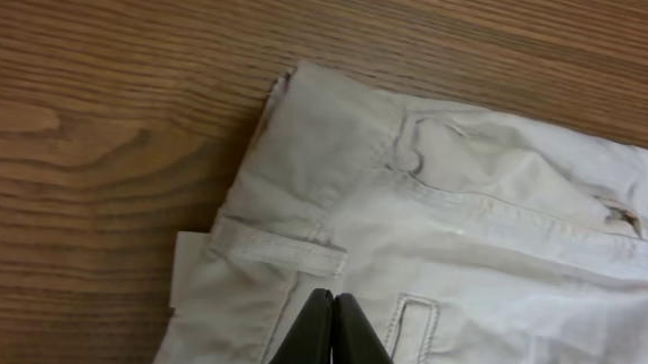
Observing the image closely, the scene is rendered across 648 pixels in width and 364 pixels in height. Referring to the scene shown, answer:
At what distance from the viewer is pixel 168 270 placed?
0.593 feet

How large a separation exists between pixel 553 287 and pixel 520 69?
0.394 feet

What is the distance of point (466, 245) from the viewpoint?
0.568 ft

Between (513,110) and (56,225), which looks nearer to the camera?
(56,225)

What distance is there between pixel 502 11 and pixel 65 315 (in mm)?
275

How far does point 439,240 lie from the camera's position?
0.17 meters

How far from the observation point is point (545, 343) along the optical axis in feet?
0.61

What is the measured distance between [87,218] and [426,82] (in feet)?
0.60

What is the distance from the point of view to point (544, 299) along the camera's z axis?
0.603 feet

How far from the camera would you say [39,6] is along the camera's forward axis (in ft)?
0.57

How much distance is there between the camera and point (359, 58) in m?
0.19

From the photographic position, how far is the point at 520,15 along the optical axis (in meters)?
0.20

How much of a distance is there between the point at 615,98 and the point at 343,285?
0.20 metres

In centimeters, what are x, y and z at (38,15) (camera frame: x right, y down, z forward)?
(-13.3, -7.8, 17.3)

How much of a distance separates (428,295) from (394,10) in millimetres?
148

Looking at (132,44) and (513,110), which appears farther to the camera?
(513,110)

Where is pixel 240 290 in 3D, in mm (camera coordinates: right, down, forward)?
(-34, 45, 152)

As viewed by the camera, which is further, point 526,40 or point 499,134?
point 526,40

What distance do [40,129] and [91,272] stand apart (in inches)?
2.79

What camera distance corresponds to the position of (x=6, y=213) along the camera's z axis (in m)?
0.17

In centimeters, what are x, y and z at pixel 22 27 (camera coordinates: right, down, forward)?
(-14.0, -7.1, 17.2)
